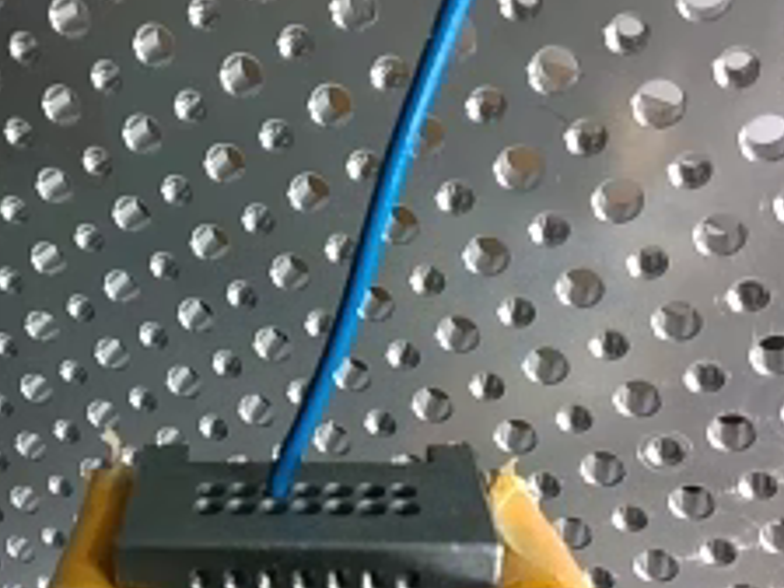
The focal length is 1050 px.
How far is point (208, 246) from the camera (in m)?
0.24
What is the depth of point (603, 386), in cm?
22.7
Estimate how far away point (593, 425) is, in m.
0.23
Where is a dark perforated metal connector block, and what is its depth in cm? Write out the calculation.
Pixel: (372, 547)
Edges: (124, 533), (495, 533)
Size in the image = 495 - 124 = 371 px
True size ≈ 3.9 cm
Distance = focal length * true size / size in the image = 1050 * 3.9 / 371 = 11.0 cm
